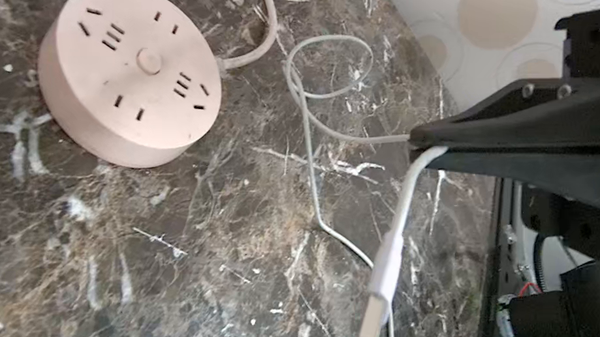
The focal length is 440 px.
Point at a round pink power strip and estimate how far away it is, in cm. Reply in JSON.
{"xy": [128, 66], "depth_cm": 24.0}
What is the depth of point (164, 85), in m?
0.253
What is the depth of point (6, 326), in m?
0.185
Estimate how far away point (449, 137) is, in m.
0.173
